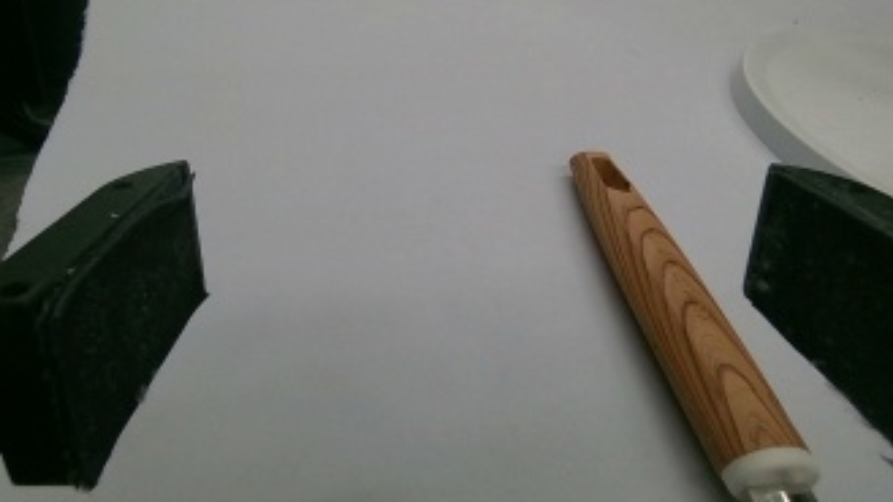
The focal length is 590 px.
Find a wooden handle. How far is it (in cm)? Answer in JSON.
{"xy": [677, 326], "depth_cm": 15.1}
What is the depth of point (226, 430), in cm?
13.9
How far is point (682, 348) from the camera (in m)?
0.147
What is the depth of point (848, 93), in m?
0.285
